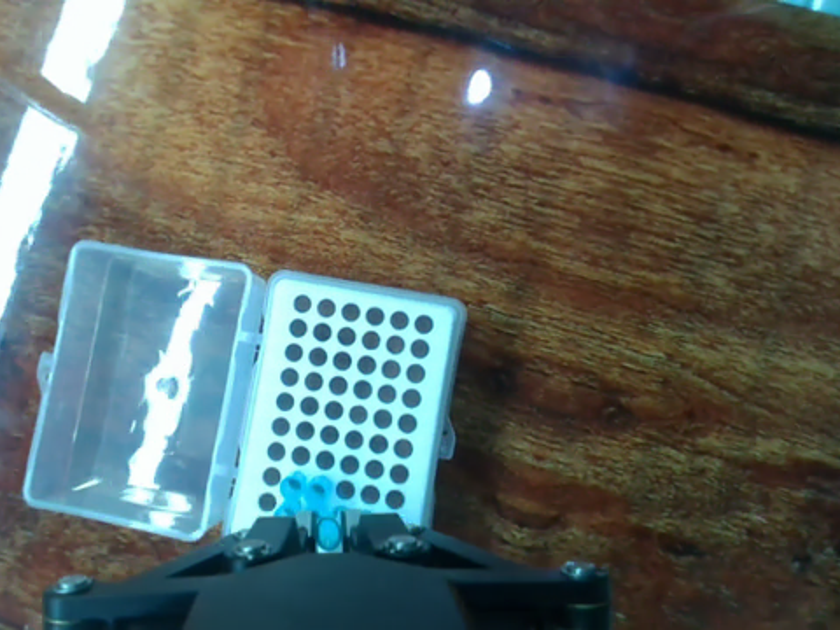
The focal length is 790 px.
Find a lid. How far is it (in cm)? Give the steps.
Pixel: (147, 384)
Opposite edges: (118, 523), (169, 255)
Apparent size = √((169 - 118)² + (523 - 255)²) = 273 px
True size ≈ 13.4 cm
Depth = focal length · true size / apparent size = 790 · 13.4 / 273 = 38.8 cm
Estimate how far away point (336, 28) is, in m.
0.402
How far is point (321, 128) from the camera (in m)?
0.399
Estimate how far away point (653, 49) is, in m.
0.395
